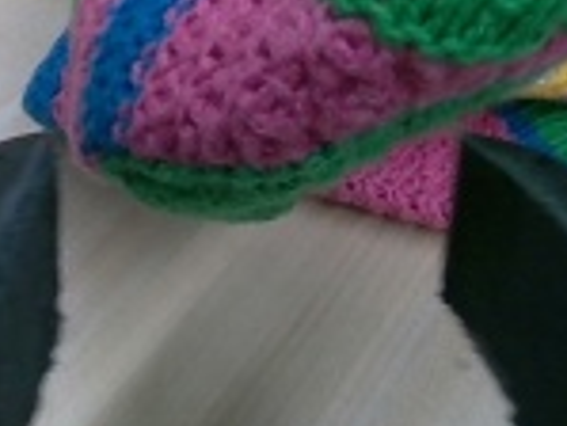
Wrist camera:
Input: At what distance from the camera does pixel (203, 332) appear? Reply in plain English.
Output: Looking through the camera, pixel (203, 332) is about 14.4 centimeters away.
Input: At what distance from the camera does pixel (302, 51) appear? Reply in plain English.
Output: Looking through the camera, pixel (302, 51) is about 9.4 centimeters away.
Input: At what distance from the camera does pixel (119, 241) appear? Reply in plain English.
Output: Looking through the camera, pixel (119, 241) is about 14.9 centimeters away.
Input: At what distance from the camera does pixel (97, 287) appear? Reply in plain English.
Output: Looking through the camera, pixel (97, 287) is about 14.3 centimeters away.
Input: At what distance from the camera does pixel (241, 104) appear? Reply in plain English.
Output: Looking through the camera, pixel (241, 104) is about 9.9 centimeters away.
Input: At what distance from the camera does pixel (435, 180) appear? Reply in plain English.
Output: Looking through the camera, pixel (435, 180) is about 16.6 centimeters away.
